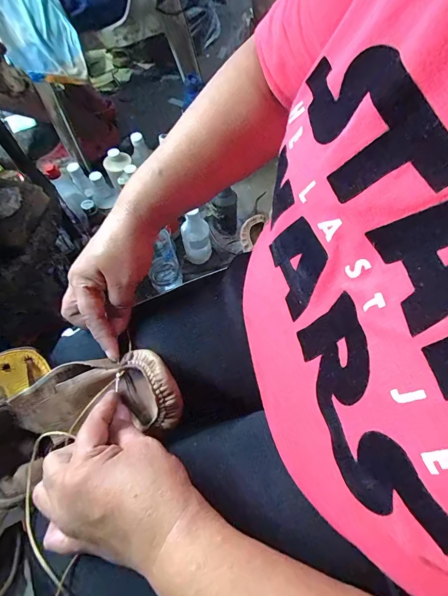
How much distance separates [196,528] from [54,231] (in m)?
0.556

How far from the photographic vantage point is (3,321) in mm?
590

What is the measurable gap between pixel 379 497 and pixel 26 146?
1.435 meters

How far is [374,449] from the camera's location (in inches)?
5.40

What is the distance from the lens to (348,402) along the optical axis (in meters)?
0.152

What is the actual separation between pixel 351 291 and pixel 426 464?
0.254 feet

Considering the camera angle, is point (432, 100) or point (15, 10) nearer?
point (432, 100)

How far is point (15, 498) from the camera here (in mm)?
315

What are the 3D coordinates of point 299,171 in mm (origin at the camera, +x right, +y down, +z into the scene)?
(43, -72, 184)

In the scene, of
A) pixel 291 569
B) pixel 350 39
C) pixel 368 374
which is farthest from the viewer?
pixel 291 569

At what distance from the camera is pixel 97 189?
850 mm

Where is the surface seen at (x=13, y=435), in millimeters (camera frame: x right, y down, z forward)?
(-228, 149, 382)

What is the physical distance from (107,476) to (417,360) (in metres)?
0.197

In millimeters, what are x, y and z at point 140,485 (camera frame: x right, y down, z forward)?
(-51, 117, 215)

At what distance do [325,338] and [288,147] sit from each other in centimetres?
11.9

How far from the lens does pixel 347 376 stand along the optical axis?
15.5 centimetres

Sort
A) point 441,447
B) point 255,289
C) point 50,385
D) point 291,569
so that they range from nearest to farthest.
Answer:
point 441,447 < point 291,569 < point 255,289 < point 50,385

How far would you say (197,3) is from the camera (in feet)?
4.369

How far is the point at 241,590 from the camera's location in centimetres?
17.7

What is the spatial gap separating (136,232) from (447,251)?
0.247 m

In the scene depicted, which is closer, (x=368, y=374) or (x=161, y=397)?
(x=368, y=374)

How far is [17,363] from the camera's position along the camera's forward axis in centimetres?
30.4
